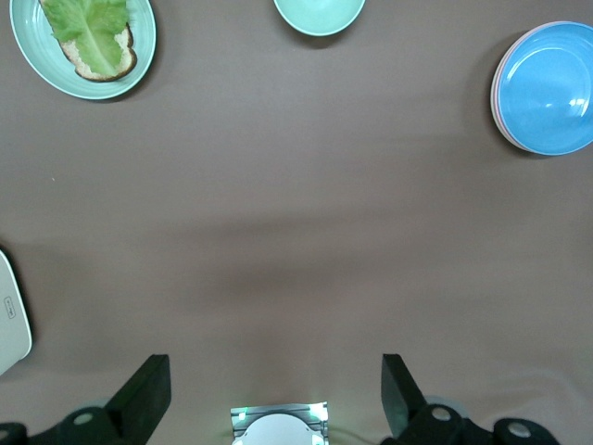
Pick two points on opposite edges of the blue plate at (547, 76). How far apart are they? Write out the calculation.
Actual size ≈ 19.5 cm
Opposite edges: (545, 26), (545, 154)
Size in pixels = 154 - 26 = 128 px
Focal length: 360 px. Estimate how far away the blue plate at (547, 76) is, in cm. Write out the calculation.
Distance = focal length × actual size / size in pixels = 360 × 19.5 / 128 = 54.8 cm
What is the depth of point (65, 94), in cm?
55.5
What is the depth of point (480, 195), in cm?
62.9
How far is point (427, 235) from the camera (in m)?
0.643
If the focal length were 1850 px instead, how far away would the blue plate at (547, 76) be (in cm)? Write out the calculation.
Distance = focal length × actual size / size in pixels = 1850 × 19.5 / 128 = 281.8 cm
